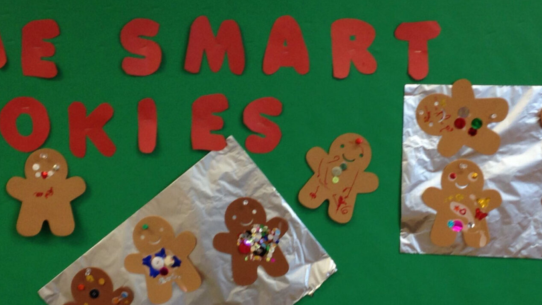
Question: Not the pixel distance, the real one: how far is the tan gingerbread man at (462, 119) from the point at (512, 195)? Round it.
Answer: That's roughly 16cm.

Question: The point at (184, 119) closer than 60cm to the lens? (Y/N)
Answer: N

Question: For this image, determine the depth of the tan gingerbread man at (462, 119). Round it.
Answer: The camera is 125cm from the tan gingerbread man at (462, 119).

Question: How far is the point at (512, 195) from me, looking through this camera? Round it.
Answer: Roughly 126cm from the viewpoint.

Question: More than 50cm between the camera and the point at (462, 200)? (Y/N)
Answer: Y

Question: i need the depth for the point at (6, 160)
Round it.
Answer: I'd say 128cm.

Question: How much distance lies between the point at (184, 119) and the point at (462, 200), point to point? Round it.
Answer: Estimated: 51cm.

